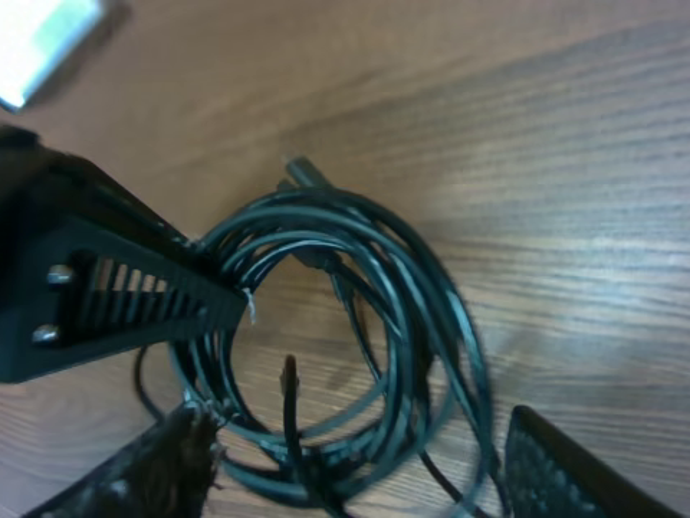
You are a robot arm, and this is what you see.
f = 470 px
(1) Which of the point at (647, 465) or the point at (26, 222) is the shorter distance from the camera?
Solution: point at (26, 222)
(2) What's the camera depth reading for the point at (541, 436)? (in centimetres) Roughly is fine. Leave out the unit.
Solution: 8
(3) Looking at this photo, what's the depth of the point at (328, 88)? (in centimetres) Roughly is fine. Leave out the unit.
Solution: 35
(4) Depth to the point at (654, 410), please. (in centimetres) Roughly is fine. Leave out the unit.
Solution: 22
